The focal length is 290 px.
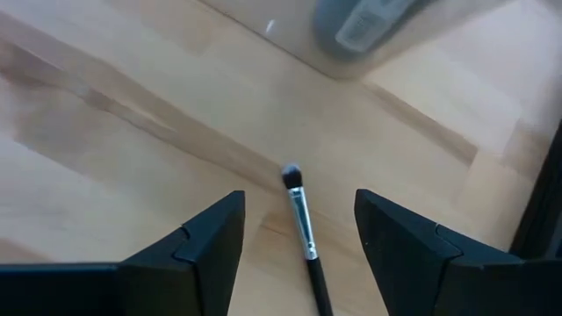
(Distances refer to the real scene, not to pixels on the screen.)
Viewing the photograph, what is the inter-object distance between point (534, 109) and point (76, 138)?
28.7cm

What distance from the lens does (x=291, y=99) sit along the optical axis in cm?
17.1

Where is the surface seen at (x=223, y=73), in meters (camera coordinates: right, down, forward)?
(-0.033, -0.048, 0.167)

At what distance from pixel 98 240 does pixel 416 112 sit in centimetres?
20.0

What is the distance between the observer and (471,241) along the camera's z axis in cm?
6.7

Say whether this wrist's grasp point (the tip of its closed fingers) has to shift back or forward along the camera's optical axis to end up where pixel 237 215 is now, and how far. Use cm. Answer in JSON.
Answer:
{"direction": "back", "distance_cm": 2.1}

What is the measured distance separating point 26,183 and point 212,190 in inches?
3.79

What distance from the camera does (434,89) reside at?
183 mm

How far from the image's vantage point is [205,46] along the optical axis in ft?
0.546

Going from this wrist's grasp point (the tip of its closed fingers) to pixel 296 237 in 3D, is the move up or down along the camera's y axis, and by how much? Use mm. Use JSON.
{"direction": "down", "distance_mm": 29}

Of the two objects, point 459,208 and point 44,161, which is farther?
point 459,208

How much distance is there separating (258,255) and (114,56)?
0.139m

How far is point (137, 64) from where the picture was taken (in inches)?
6.32

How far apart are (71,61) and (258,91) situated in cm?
10.4

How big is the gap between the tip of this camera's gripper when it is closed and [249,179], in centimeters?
6.2

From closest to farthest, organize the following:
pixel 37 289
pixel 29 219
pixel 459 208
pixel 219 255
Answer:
pixel 37 289, pixel 219 255, pixel 29 219, pixel 459 208

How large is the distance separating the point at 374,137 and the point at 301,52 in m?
0.068

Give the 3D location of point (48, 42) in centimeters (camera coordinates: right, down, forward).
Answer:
(-12.7, -6.2, 15.5)

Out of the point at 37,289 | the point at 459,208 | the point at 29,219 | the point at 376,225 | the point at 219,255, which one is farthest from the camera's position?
the point at 459,208

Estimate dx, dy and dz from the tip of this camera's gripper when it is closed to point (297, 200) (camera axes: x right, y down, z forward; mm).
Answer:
(0, 8, 56)

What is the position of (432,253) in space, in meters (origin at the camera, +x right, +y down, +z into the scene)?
(0.035, 0.022, 0.064)

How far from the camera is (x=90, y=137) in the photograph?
15.4 cm

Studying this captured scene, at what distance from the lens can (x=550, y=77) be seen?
195 mm

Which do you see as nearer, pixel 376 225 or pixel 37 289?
pixel 37 289

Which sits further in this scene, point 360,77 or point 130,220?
point 360,77

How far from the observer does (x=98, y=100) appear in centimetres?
15.6

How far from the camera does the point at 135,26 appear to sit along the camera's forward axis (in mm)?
162
